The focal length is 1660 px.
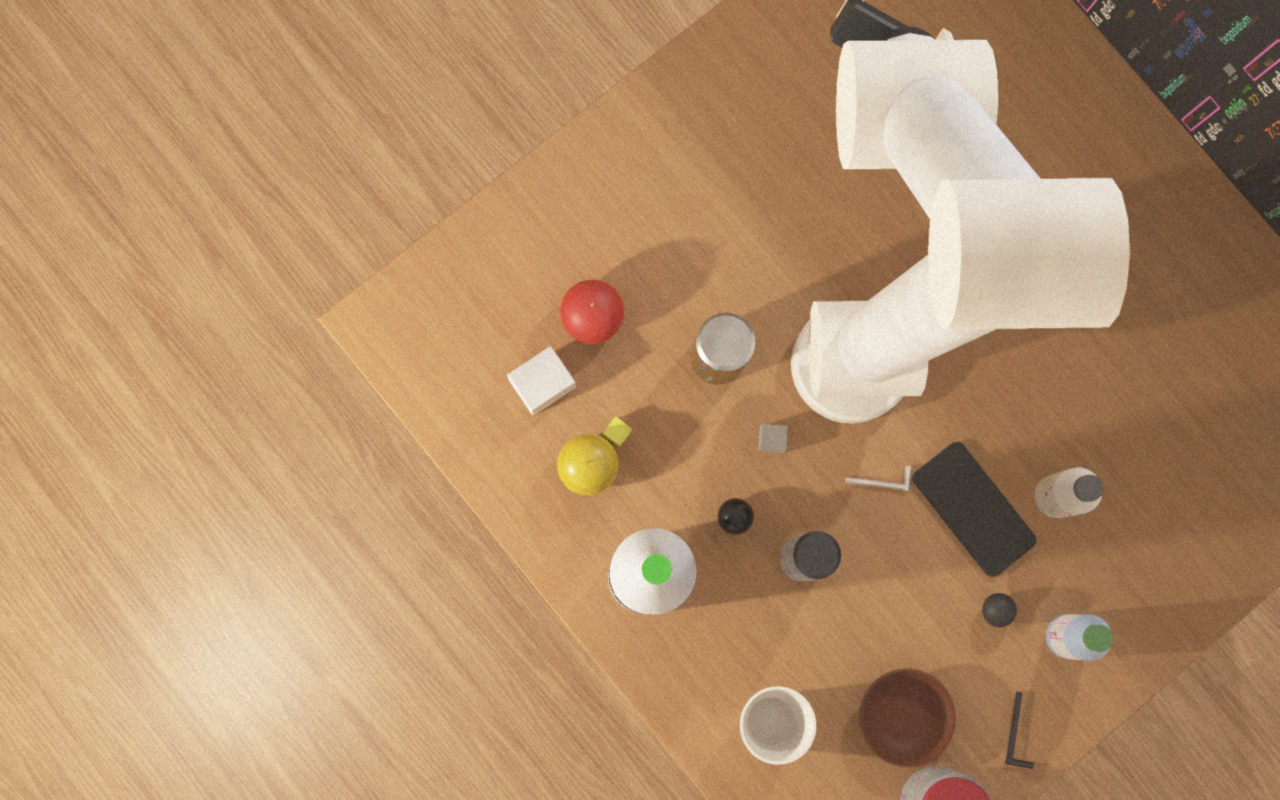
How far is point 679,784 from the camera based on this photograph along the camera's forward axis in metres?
2.744

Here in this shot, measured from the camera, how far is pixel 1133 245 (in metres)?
2.008

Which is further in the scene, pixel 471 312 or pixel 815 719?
pixel 471 312

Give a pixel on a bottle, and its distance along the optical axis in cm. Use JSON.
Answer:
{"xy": [1079, 637], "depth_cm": 184.4}

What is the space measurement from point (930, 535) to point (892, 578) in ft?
0.223

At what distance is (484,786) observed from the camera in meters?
2.733

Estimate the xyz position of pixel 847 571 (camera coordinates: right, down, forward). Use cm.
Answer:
(24.3, 20.1, 194.7)

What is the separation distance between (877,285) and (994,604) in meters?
0.400

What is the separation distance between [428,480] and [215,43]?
84.7 cm

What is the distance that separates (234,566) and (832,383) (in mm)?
1329

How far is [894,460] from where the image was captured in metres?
1.966

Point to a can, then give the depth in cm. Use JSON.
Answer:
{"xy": [810, 556], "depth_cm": 181.4}

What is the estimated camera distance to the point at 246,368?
9.213 feet

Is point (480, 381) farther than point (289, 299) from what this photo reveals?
No

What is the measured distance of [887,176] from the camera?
2009mm

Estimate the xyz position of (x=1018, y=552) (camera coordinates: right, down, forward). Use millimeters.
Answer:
(444, 179, 1948)

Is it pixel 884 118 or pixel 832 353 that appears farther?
pixel 832 353

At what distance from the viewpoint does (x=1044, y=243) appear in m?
1.138

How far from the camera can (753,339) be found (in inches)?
73.10
